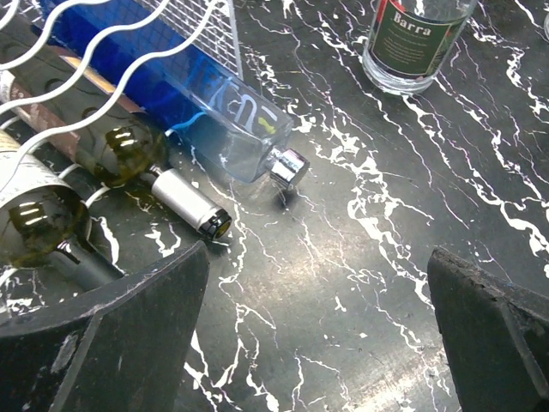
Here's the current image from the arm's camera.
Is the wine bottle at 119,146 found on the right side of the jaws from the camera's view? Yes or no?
no
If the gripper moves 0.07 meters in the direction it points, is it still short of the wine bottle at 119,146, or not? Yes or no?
yes
